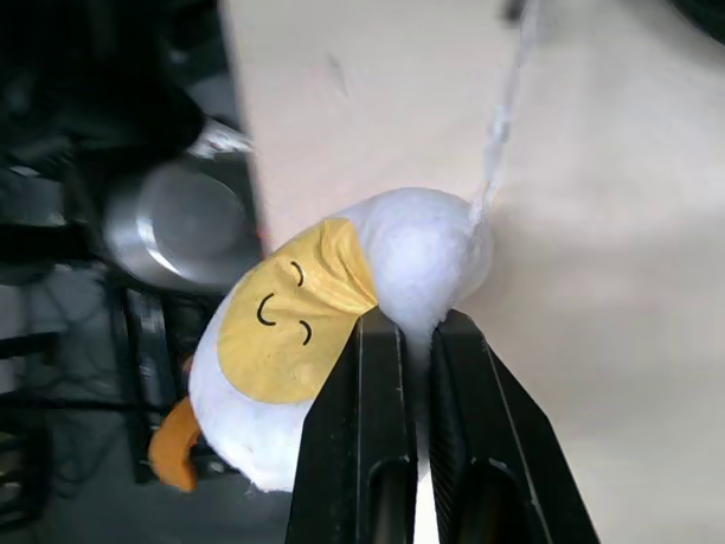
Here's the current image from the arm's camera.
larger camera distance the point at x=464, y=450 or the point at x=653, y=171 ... The point at x=653, y=171
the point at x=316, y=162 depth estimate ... 17.8 centimeters
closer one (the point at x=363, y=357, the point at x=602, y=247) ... The point at x=363, y=357
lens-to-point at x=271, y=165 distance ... 18.5 centimeters
